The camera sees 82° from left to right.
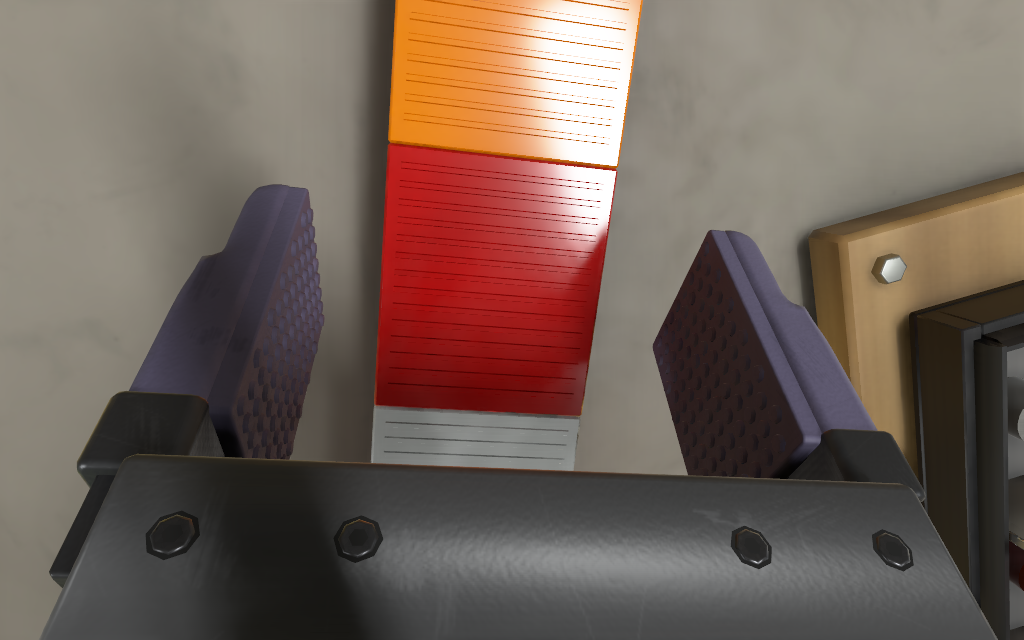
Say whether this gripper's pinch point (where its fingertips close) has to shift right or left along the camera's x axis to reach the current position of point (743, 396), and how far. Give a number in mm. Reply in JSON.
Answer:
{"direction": "right", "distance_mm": 43}

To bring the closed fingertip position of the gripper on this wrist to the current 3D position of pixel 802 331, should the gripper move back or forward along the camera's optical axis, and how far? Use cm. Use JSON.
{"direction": "back", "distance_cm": 2.8}

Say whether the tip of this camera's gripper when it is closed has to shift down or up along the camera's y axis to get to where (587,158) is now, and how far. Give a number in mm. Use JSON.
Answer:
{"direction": "up", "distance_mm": 32}

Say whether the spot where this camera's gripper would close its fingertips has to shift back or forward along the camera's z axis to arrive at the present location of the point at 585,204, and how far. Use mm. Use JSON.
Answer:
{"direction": "forward", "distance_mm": 22}

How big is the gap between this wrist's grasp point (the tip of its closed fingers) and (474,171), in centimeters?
3.3

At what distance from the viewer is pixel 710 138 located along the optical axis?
0.640 feet

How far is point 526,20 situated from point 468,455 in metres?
0.12

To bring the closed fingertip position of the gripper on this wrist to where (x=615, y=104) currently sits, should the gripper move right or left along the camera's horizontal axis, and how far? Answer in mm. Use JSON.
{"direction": "right", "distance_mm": 28}

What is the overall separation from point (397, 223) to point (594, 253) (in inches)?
2.06

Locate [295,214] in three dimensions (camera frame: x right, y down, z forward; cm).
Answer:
(-3.9, -1.9, 10.5)

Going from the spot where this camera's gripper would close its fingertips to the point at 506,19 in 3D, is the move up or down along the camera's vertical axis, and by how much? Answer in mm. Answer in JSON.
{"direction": "up", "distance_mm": 62}

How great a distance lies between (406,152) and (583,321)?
6.4 cm

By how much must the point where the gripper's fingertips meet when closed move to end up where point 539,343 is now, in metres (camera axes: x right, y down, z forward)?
(0.009, 0.016, 0.031)

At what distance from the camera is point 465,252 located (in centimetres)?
15.3

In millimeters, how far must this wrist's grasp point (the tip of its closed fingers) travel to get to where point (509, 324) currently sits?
30

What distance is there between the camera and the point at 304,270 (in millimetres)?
113

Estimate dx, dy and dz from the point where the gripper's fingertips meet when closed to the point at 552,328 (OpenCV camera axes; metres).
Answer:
(0.013, 0.012, 0.030)

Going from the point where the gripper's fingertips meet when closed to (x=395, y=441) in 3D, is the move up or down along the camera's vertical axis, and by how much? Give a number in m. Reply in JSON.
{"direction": "down", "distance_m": 0.043}

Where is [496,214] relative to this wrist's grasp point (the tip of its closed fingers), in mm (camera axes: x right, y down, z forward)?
(-2, -18, 20)

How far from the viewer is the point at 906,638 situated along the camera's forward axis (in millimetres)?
62
